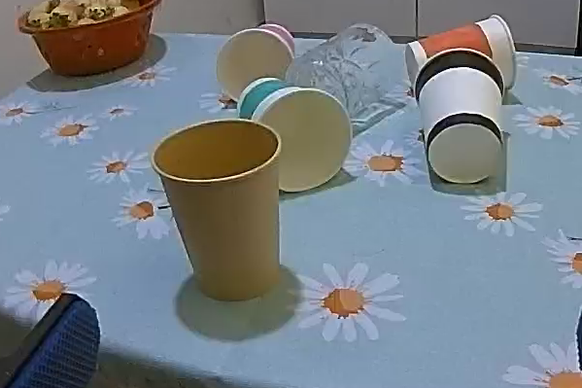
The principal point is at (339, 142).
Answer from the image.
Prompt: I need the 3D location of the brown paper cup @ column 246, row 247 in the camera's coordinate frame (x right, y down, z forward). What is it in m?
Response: (-0.047, 0.060, 0.316)

